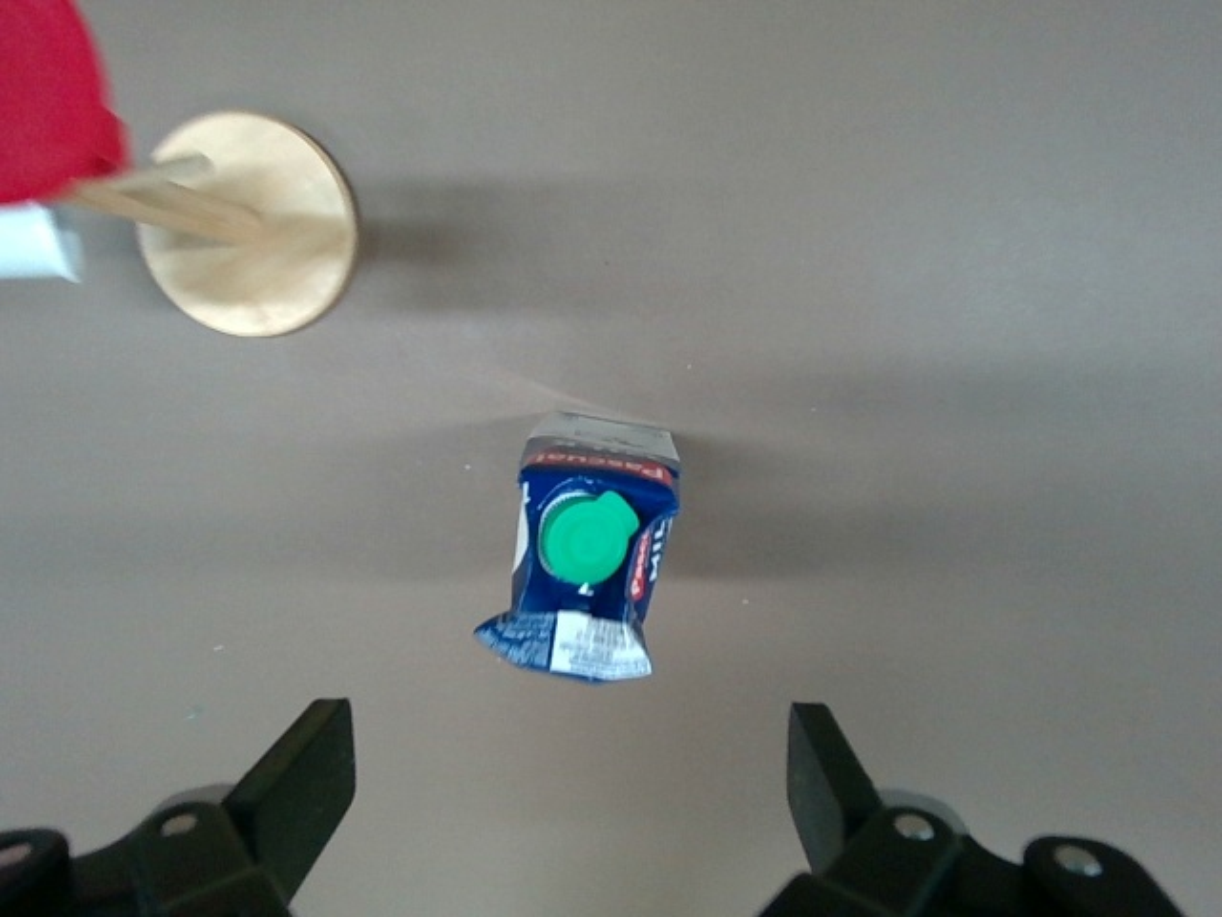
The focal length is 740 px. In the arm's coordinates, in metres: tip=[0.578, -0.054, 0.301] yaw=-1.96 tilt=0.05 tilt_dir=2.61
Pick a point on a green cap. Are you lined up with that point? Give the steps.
Green cap: at (583, 539)
Spot straight below the gripper: (591, 596)
Gap right in the image ≈ -0.001 m
Gap up in the image ≈ 0.022 m
Image right, in the arm's axes = (cos(yaw), sin(yaw)) = (cos(-1.96), sin(-1.96)) = (-0.379, -0.925)
Image up, in the arm's axes = (-sin(yaw), cos(yaw)) = (0.925, -0.379)
Move = gap right * image right + gap up * image up = -0.001 * (-0.379, -0.925) + 0.022 * (0.925, -0.379) = (0.021, -0.007) m
Goal = tip + move = (0.578, -0.054) + (0.021, -0.007) = (0.599, -0.061) m
Length of the move = sqrt(0.021^2 + (-0.007)^2) = 0.022 m
Lined up (within 0.02 m)? 0.022 >= 0.02, so no
